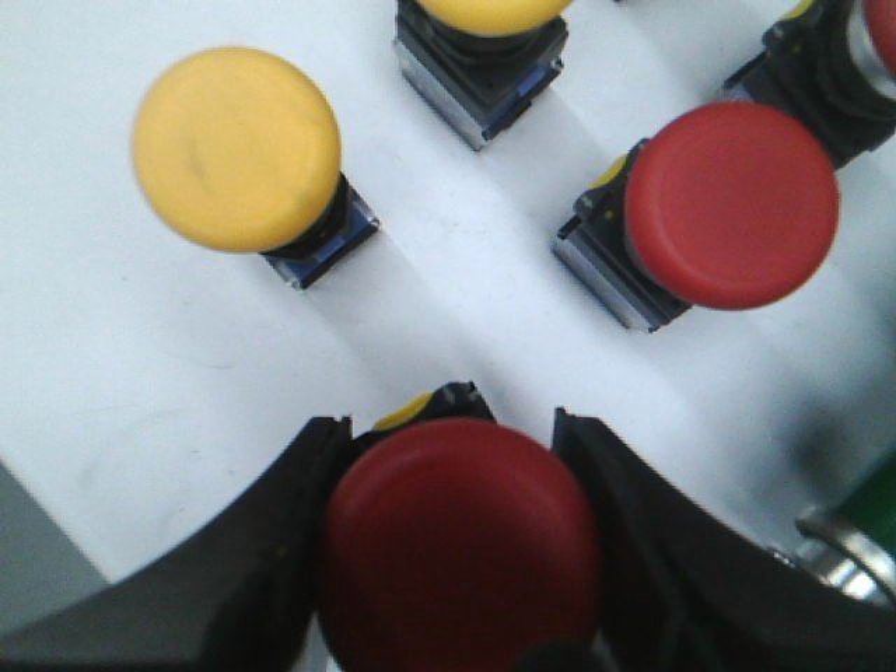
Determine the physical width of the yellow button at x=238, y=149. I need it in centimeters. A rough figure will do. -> about 4 centimeters
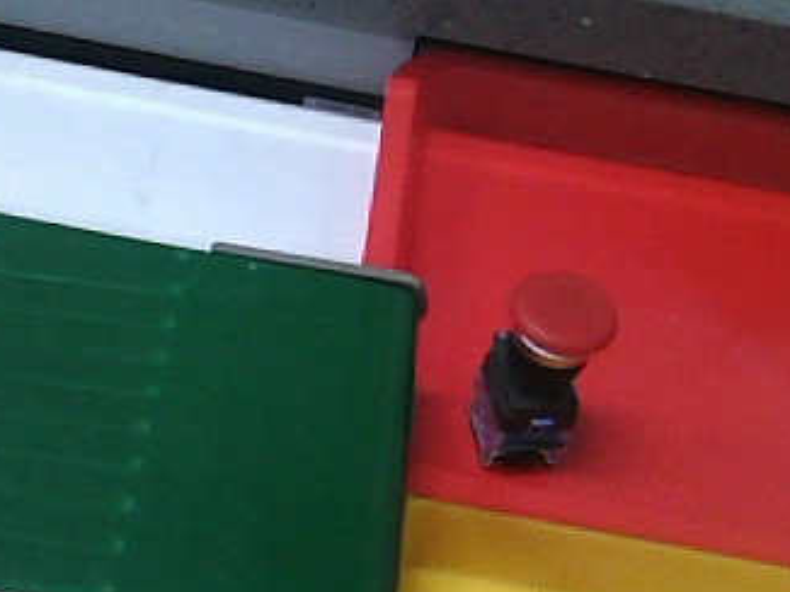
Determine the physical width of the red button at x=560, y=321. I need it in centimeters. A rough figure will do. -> about 4 centimeters
